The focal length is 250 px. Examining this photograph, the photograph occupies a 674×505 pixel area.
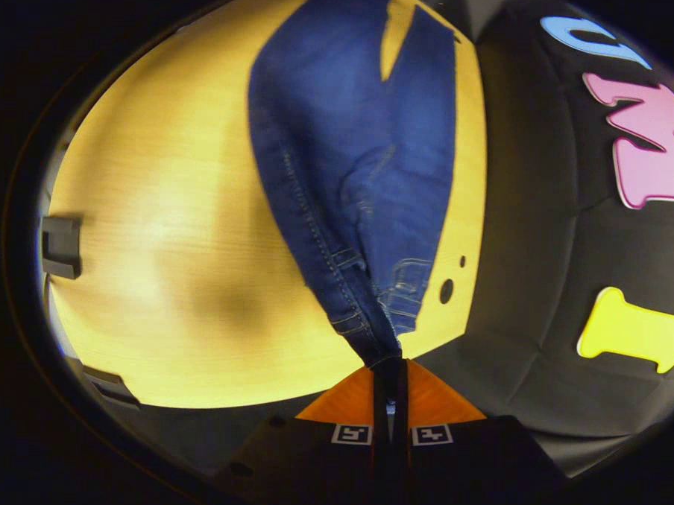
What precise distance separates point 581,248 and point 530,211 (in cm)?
13.5

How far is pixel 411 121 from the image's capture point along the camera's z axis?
11.75 inches

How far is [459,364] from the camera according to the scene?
1.664 feet

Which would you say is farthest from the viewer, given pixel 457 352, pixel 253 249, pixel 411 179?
pixel 457 352

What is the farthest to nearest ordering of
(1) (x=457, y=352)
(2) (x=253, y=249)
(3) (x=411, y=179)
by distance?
(1) (x=457, y=352)
(3) (x=411, y=179)
(2) (x=253, y=249)

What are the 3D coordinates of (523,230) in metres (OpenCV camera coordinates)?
(0.358, -0.051, 0.358)

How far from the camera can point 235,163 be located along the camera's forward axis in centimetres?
20.1

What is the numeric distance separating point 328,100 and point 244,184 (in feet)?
0.468

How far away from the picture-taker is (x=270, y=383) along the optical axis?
0.824 feet

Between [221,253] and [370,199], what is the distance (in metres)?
0.184

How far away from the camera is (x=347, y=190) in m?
0.265

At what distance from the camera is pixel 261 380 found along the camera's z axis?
245 millimetres

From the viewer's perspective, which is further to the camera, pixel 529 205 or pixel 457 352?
pixel 457 352

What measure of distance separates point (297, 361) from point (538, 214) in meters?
0.490

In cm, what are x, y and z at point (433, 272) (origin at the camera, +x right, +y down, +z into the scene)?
(17.1, 4.1, 39.9)

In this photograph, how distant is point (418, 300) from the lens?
1.195ft

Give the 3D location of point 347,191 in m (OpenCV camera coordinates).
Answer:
(0.011, -0.080, 0.265)

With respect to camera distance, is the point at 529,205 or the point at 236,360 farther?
the point at 529,205

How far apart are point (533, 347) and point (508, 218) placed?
0.317 meters

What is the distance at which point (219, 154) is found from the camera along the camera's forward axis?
19.1cm

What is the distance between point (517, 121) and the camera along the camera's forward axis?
0.325m

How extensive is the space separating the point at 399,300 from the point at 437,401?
0.270 m
